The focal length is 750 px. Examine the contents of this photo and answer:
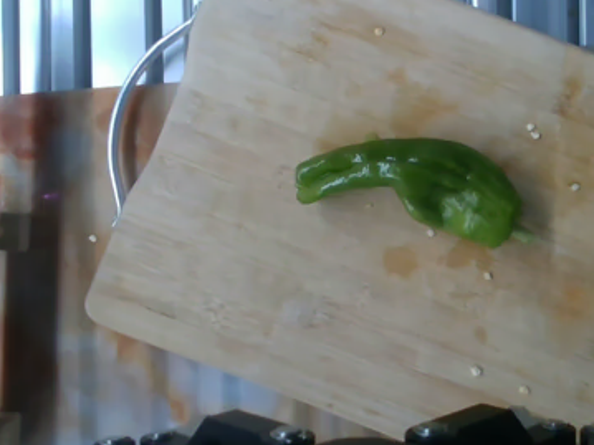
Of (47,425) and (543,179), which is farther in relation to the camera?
(47,425)

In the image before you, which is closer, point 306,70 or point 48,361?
point 306,70

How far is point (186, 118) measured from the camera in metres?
0.41

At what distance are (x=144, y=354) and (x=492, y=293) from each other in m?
0.20

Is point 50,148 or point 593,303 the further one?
point 50,148

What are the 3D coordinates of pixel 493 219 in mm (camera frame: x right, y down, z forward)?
(99, -2, 369)

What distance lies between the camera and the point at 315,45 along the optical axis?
407 mm

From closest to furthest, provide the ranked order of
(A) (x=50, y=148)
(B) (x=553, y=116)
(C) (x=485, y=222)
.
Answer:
1. (C) (x=485, y=222)
2. (B) (x=553, y=116)
3. (A) (x=50, y=148)

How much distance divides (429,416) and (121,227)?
7.78 inches

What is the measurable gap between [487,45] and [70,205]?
250mm

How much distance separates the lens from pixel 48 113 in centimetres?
43.8

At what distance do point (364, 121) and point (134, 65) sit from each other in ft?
0.45

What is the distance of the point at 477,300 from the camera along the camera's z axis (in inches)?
15.89

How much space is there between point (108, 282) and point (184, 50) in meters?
0.14

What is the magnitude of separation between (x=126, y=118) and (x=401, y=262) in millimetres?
175

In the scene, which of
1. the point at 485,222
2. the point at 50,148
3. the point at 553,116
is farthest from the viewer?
the point at 50,148

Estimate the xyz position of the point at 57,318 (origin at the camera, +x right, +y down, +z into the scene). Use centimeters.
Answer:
(-13.4, 5.4, 44.0)

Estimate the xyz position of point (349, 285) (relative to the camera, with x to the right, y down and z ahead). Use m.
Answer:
(0.029, 0.035, 0.409)

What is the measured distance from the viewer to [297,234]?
1.348 feet

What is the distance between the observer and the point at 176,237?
417mm

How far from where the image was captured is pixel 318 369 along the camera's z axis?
412 mm

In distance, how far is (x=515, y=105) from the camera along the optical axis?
39.8cm

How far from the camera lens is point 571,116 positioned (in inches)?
15.58
